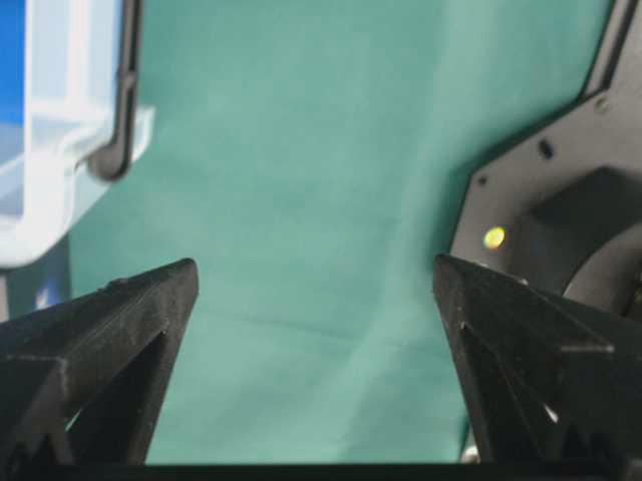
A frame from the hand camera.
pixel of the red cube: Not in view.
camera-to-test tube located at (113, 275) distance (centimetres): Not in frame.
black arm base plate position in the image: (561, 200)
